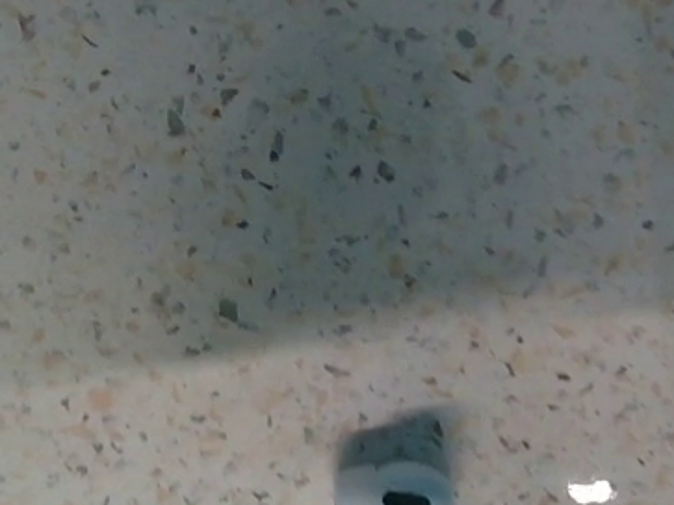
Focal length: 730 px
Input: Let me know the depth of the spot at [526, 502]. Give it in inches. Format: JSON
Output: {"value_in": 5.1}
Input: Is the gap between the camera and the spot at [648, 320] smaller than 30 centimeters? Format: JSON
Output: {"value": true}
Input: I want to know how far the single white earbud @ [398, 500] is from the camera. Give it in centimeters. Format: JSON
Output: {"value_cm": 11.6}
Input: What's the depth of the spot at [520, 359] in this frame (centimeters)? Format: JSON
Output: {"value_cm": 12.5}
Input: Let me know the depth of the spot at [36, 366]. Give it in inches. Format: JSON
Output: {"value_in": 5.0}
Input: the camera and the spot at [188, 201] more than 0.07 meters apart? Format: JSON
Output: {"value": true}
